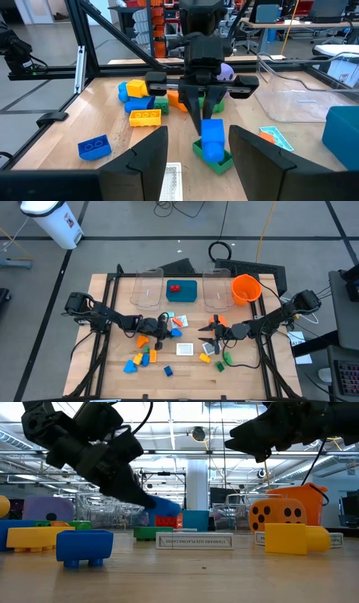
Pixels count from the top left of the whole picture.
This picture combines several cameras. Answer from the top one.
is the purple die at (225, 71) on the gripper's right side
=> Yes
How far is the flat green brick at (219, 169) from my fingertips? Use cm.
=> About 18.5 centimeters
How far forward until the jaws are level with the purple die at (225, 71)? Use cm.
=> About 34.2 centimeters
